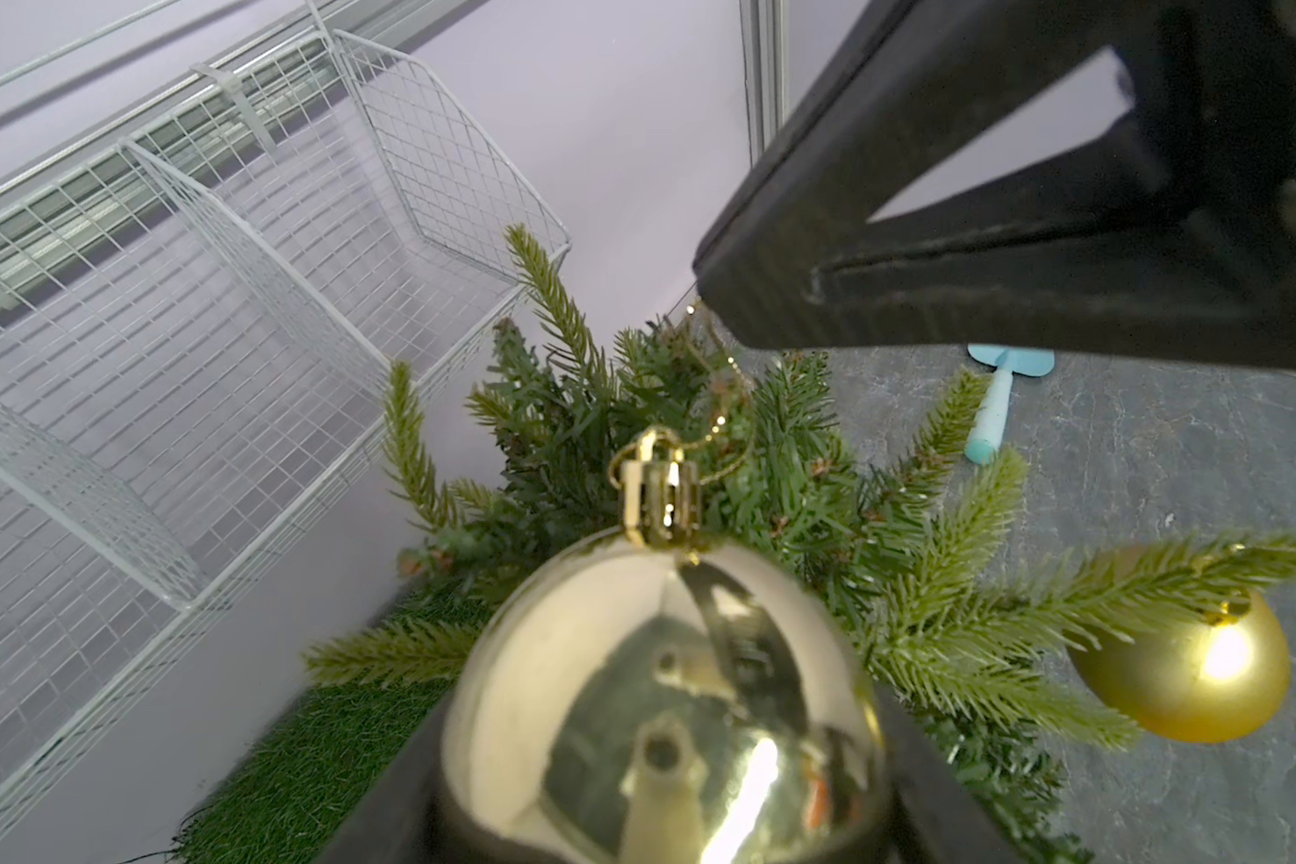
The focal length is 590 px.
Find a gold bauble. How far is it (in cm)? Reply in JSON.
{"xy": [1201, 681], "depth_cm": 17.8}
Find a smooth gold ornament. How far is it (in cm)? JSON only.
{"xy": [663, 764], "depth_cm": 6.2}
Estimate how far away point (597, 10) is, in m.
0.492
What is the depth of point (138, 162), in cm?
29.0
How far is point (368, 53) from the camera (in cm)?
36.4
